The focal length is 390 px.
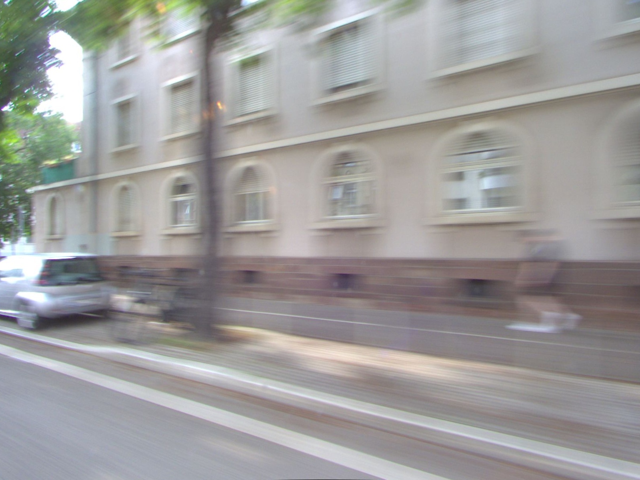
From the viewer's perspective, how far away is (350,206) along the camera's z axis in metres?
9.67

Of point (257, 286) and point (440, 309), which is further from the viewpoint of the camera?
point (257, 286)

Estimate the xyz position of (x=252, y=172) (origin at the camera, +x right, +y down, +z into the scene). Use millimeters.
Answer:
(-1950, -1866, 11356)

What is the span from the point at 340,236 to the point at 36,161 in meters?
22.7

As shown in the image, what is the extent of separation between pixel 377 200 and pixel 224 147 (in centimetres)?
409

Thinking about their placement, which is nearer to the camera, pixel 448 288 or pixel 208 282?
pixel 208 282

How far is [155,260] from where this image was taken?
13.4m

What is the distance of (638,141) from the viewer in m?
6.64

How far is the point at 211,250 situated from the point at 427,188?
486cm

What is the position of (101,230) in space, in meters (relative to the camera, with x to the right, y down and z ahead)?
(-8.47, -0.36, 15.29)

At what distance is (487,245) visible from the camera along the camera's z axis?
7814 millimetres

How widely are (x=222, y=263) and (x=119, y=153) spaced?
36.8 feet

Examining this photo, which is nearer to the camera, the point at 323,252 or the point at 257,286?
the point at 323,252

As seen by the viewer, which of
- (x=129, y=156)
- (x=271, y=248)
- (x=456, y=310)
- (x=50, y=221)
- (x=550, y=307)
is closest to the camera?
(x=550, y=307)

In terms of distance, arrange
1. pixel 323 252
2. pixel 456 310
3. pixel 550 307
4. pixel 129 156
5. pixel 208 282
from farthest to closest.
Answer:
pixel 129 156, pixel 323 252, pixel 456 310, pixel 550 307, pixel 208 282

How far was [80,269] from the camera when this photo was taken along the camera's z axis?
31.1 feet

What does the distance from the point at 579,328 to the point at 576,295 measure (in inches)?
22.1

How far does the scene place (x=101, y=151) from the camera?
15.5 metres

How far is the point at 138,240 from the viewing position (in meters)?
14.1

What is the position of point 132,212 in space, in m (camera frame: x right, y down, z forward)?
(-6.89, -0.99, 14.49)

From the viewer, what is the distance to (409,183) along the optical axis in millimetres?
8661

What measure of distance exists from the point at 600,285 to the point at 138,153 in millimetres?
14047

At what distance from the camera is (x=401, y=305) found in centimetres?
864
